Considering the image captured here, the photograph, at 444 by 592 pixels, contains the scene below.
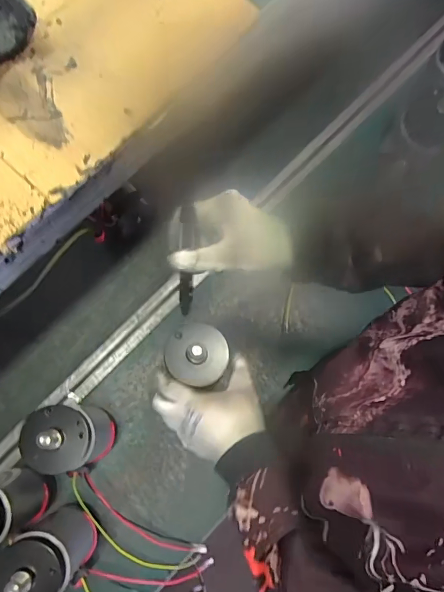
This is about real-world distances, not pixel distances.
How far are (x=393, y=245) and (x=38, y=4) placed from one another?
0.395 meters

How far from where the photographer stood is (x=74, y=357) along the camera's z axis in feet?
2.290

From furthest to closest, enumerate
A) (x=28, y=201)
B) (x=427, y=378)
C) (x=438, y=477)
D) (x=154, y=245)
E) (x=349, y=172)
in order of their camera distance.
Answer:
1. (x=349, y=172)
2. (x=154, y=245)
3. (x=28, y=201)
4. (x=427, y=378)
5. (x=438, y=477)

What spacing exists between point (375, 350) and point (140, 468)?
18.32 inches

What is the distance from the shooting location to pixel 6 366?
2.505 ft

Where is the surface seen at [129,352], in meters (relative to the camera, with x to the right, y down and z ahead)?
(-0.160, 0.103, 0.705)

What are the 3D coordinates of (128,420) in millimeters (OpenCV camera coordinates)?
(-157, 213, 673)

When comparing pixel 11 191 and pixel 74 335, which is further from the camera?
pixel 74 335

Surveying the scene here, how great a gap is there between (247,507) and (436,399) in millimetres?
204

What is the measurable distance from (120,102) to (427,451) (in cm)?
35.2

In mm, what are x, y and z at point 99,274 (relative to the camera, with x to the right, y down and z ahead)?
(-236, -34, 800)

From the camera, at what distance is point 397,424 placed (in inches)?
10.75

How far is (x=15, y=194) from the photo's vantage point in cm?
33.2

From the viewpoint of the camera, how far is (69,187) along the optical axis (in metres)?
0.343

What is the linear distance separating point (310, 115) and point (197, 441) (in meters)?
0.718

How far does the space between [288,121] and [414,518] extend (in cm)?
82.4

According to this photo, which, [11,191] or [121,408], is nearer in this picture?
[11,191]

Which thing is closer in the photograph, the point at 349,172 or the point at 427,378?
the point at 427,378

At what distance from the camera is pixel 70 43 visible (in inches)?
15.10

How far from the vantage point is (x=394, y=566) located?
9.71 inches

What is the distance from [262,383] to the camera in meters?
0.705

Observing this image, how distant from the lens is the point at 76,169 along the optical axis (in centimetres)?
34.6

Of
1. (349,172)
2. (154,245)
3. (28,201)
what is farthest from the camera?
(349,172)
